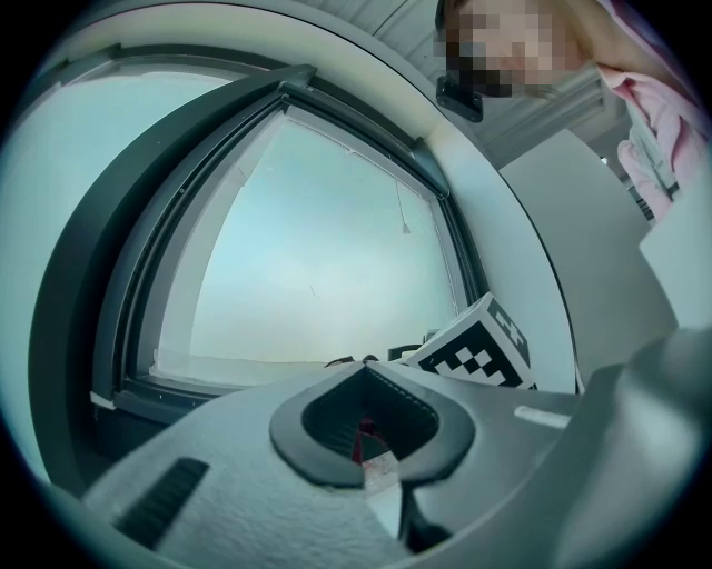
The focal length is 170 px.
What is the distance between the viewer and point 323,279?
1.026 feet

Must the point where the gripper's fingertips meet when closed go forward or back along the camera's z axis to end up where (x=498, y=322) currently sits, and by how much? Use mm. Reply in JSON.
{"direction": "back", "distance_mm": 22}

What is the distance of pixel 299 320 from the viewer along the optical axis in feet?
0.865

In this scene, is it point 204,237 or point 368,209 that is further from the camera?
point 368,209

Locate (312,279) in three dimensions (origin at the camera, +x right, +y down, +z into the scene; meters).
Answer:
(-0.086, -0.003, 0.300)

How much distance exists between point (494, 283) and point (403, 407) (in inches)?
27.44

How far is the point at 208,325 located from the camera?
0.185 metres

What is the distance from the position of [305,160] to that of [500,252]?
75.6 centimetres

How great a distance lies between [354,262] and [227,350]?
0.934ft

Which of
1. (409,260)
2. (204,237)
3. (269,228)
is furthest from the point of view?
(409,260)

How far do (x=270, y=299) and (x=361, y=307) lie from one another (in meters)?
0.173

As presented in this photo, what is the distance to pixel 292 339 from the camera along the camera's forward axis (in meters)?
0.246

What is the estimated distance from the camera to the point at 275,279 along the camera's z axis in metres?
0.262

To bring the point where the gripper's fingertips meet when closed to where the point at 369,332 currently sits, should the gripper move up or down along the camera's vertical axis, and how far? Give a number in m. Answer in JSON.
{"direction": "down", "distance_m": 0.052}

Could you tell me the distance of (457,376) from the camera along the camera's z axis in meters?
0.093

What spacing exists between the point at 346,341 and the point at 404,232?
27.7 centimetres

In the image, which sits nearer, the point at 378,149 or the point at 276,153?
the point at 276,153

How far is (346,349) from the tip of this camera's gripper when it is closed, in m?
0.197

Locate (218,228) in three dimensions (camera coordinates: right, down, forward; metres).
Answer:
(-0.235, -0.088, 0.227)

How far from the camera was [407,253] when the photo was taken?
50.8 cm

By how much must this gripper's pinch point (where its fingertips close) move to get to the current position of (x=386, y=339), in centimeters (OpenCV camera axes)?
(5.1, 7.3, 24.1)

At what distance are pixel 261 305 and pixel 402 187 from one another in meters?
0.707

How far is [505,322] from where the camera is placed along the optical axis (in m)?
0.097

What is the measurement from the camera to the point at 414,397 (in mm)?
66

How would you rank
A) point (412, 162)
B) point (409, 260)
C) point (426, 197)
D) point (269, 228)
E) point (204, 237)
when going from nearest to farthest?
point (204, 237) → point (269, 228) → point (409, 260) → point (412, 162) → point (426, 197)

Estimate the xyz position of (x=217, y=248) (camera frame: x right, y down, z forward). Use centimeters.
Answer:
(-22.6, -5.2, 22.0)

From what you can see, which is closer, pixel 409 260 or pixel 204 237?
pixel 204 237
